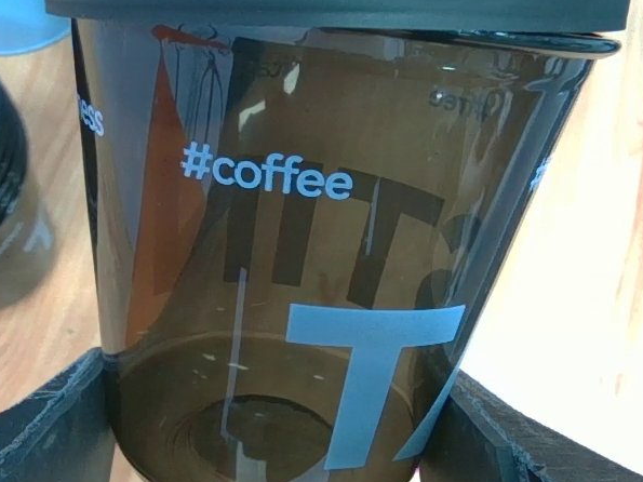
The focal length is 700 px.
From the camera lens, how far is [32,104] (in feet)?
1.20

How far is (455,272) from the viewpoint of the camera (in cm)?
10.0

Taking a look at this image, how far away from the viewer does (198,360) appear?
0.341 feet

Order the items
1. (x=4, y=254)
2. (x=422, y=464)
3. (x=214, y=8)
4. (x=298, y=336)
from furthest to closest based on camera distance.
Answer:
1. (x=4, y=254)
2. (x=422, y=464)
3. (x=298, y=336)
4. (x=214, y=8)

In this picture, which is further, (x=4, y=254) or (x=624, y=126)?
(x=624, y=126)

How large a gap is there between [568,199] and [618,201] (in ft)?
0.09

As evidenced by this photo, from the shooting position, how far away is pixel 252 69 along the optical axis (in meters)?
0.08

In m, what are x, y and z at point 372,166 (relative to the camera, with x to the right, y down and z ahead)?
(0.006, -0.009, 0.088)

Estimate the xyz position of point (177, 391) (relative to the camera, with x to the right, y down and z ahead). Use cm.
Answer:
(-2.3, 2.4, 10.8)

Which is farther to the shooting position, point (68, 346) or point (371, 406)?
point (68, 346)

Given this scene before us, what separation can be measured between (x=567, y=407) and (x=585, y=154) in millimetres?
136

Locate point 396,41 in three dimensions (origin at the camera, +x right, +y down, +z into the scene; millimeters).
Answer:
(8, -22, 79)

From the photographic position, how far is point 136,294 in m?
0.10

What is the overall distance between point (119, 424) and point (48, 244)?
0.21 m

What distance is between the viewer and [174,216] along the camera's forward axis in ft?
0.31

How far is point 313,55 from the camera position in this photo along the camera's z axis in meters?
0.08

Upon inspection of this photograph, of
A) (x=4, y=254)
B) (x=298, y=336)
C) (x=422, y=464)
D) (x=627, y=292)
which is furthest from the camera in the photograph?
(x=627, y=292)

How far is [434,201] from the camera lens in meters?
0.09

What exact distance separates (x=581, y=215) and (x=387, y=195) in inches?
12.03

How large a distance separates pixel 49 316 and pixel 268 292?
0.26 m

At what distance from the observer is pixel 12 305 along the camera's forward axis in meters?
0.32

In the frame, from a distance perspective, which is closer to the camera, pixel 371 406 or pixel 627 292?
pixel 371 406

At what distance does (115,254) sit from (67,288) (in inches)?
9.57
